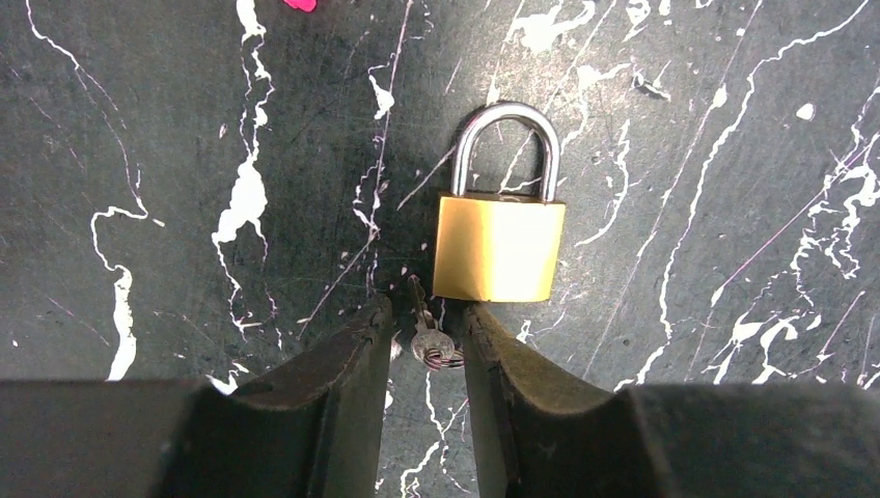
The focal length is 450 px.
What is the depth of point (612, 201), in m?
0.139
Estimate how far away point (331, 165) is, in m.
0.133
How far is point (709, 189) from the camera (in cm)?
13.8
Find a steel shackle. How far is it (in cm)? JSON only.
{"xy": [502, 111], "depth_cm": 12.3}
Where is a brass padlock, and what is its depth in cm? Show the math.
Location: (499, 228)
Edges: (493, 301), (512, 103)
Size in pixels = √((512 - 493)² + (301 - 103)²) = 199 px
Real size ≈ 5.7 cm
Depth = focal length × real size / size in pixels = 450 × 5.7 / 199 = 12.9 cm
